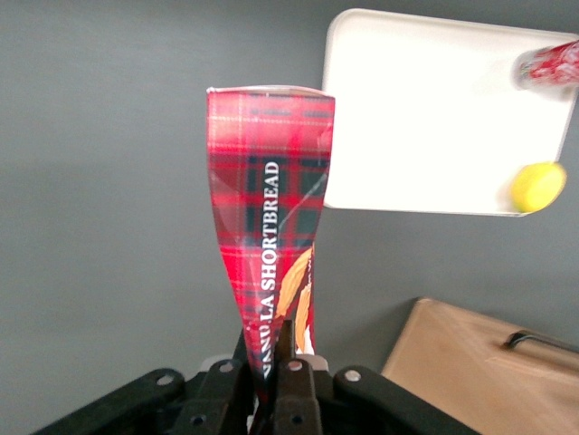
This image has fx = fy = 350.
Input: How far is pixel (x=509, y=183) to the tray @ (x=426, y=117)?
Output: 183 mm
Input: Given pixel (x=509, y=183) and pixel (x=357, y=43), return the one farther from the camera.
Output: Pixel (x=509, y=183)
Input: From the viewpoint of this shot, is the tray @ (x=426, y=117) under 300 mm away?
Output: Nope
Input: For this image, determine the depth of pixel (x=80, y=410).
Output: 95 mm
